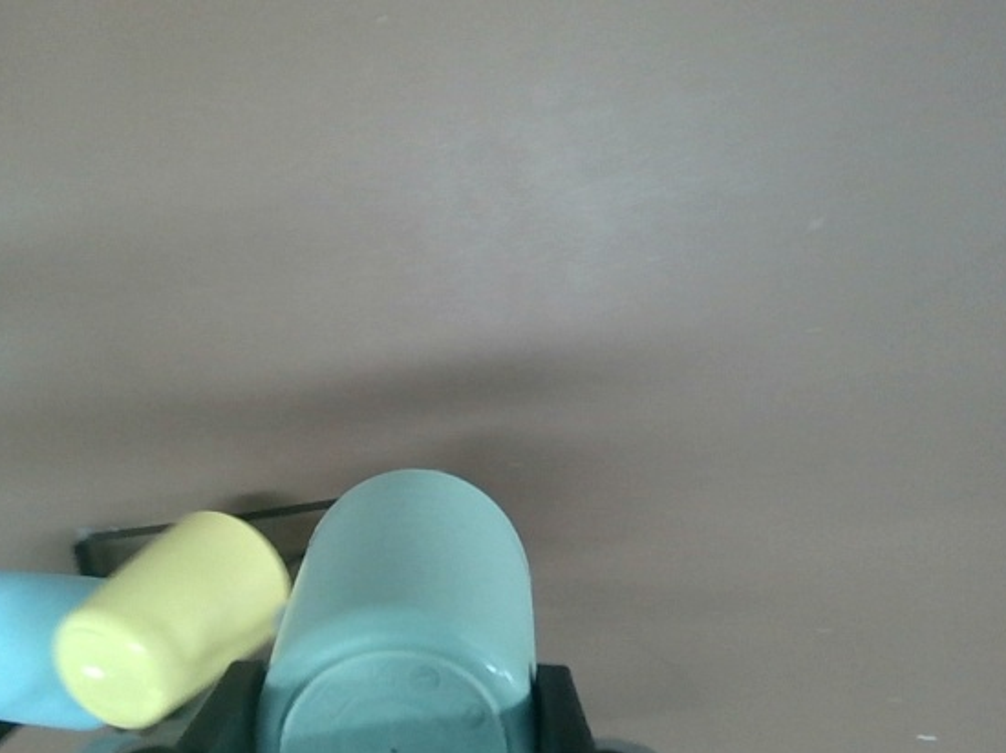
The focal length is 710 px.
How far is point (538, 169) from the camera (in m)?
0.379
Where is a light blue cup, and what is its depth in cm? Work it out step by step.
Location: (395, 708)
Opposite edges: (269, 671), (533, 671)
Apparent size = 533 − 269 = 264 px
Physical size ≈ 5.4 cm
Distance = focal length × physical size ÷ apparent size = 710 × 5.4 ÷ 264 = 14.5 cm
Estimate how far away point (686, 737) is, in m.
0.448
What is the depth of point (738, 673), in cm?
43.6
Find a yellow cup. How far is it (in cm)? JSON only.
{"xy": [196, 602], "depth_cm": 30.1}
